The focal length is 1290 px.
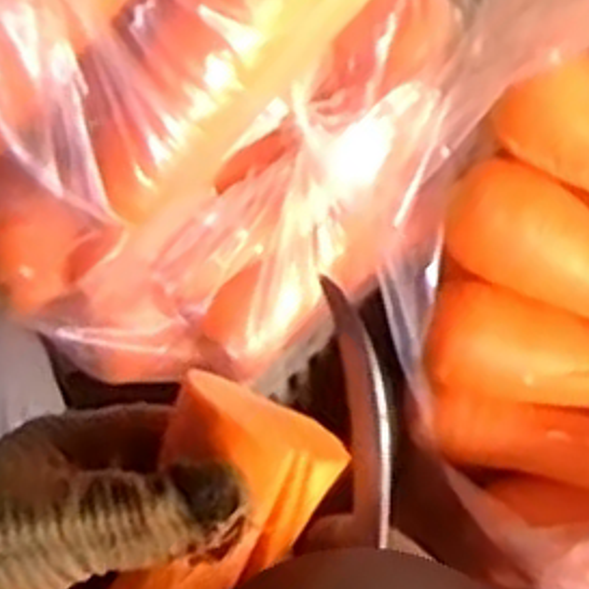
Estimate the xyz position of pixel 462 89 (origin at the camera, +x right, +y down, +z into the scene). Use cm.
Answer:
(7.9, -9.6, 60.1)

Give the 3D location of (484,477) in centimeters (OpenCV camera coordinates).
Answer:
(10.2, 9.8, 68.6)

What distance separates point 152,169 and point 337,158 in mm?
140

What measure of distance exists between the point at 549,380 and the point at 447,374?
0.168 feet

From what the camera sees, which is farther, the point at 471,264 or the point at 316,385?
the point at 316,385

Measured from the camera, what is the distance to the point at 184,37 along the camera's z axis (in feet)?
1.527

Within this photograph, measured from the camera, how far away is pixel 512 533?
2.159ft

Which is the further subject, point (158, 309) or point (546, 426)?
point (546, 426)

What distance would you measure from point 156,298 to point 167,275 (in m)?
0.012

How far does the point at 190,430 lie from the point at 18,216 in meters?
0.198

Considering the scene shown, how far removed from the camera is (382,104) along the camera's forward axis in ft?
1.977

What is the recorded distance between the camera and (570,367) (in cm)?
64.2

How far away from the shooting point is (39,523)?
1.147 feet

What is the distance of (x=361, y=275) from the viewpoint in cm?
63.7

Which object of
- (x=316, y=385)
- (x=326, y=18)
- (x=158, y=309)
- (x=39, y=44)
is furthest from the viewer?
(x=316, y=385)

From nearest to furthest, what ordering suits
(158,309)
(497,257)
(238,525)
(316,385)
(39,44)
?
1. (238,525)
2. (39,44)
3. (158,309)
4. (497,257)
5. (316,385)

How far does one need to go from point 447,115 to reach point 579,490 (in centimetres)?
20.9

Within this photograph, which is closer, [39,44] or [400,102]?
[39,44]

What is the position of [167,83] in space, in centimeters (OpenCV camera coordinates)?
(-4.5, -7.6, 47.1)

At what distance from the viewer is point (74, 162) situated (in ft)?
1.559

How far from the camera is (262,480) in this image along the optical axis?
36.0 cm

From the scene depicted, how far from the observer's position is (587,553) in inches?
25.07

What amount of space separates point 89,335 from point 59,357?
1.9 cm
